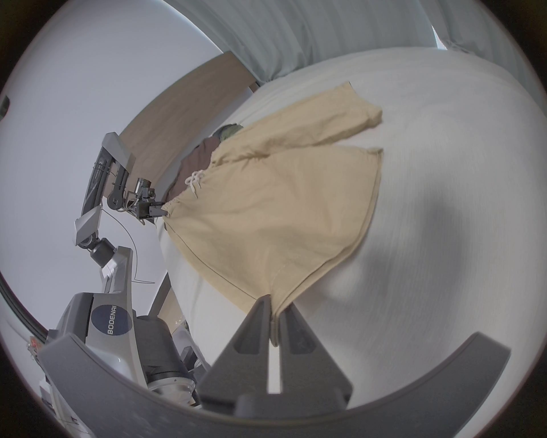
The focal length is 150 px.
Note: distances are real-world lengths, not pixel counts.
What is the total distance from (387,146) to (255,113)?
604 millimetres

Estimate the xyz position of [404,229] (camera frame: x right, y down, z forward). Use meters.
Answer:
(0.120, 0.009, 0.107)

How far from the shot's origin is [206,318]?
0.18 metres

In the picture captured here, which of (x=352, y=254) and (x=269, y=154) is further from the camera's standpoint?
(x=269, y=154)

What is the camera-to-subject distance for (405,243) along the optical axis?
101 mm

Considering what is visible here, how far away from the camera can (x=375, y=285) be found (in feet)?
0.34

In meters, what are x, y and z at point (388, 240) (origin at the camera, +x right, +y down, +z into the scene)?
(0.105, 0.019, 0.112)

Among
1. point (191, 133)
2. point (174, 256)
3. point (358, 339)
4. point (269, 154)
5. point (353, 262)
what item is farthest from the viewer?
point (191, 133)

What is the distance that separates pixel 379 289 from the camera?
0.10 metres

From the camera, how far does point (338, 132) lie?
20.3 centimetres

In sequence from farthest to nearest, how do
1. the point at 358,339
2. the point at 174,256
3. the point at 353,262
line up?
the point at 174,256
the point at 353,262
the point at 358,339

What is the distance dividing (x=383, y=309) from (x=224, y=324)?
17.9 centimetres

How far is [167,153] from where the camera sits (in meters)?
0.79

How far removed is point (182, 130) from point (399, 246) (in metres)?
1.20

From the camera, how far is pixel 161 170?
2.590ft

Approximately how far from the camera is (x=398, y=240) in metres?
0.11

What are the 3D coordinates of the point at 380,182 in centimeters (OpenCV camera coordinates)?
(11.9, -4.1, 13.9)

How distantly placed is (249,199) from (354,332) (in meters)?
0.20

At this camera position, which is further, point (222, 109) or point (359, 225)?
point (222, 109)

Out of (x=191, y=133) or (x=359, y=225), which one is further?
(x=191, y=133)

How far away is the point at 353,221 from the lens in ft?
0.42

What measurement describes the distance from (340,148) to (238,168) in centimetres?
20.6

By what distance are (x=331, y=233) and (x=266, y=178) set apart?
0.456 ft
